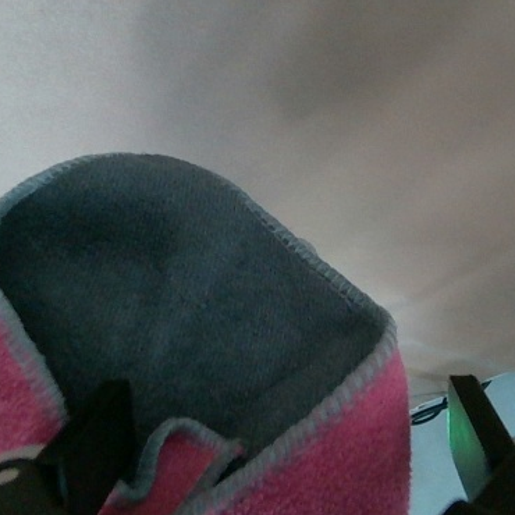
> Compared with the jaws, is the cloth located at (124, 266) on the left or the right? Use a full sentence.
In this image, the cloth located at (124, 266) sits on the gripper's left.
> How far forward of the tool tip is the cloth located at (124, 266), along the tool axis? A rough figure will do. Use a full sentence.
Ignoring sideways offset, the cloth located at (124, 266) is ahead of the fingertips along the tool axis by 0.05 metres.
